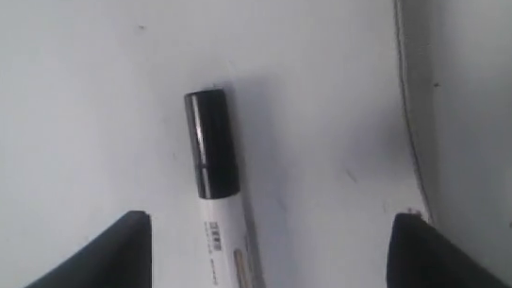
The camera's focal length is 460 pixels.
fingertip-to-marker located at 223,223 lateral offset:
1.6 centimeters to the left
forward reach from fingertips to the marker located at 223,223:
3.3 centimeters
